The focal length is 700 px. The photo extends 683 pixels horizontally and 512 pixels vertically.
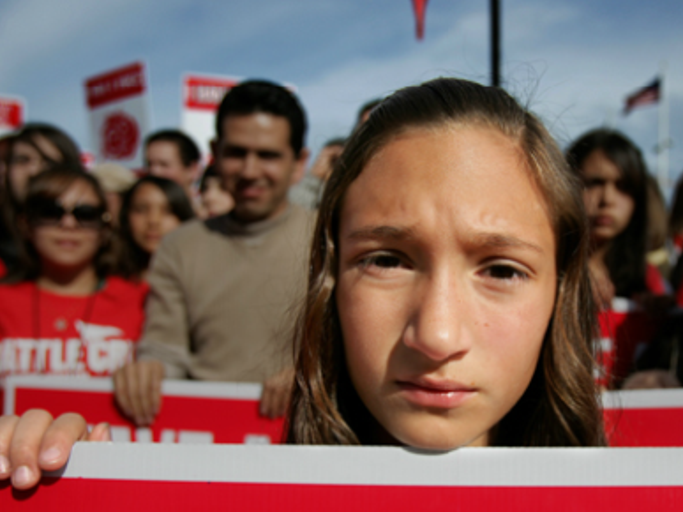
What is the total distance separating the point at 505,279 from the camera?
45.8 inches

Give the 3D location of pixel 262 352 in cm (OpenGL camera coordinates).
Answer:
(-32, -41, -299)

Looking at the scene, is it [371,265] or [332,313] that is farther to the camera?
[332,313]

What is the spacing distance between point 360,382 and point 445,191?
1.16ft

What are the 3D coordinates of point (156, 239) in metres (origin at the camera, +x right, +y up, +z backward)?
(-1.16, 0.09, -4.76)

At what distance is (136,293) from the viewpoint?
11.6 feet

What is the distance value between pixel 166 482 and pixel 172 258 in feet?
7.07

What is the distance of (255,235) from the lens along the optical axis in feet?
10.6

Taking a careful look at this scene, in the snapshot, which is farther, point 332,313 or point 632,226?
point 632,226

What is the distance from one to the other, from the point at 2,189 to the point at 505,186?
3683 millimetres

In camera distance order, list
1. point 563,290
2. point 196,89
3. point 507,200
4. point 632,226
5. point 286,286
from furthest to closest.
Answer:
point 196,89 > point 632,226 > point 286,286 > point 563,290 > point 507,200

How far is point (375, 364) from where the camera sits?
1.13 metres

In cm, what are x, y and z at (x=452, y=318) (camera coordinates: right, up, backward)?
(17, -10, -104)

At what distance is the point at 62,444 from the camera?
111 cm

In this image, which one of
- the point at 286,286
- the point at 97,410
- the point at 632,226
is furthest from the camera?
the point at 632,226

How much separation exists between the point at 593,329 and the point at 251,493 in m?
0.91

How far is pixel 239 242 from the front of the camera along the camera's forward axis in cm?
323

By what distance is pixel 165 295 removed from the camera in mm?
3097

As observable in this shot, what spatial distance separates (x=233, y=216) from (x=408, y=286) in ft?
7.43

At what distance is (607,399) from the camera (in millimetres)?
1773

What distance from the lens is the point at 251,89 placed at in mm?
3404

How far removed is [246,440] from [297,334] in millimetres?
756

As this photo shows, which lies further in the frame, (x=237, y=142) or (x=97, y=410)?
(x=237, y=142)
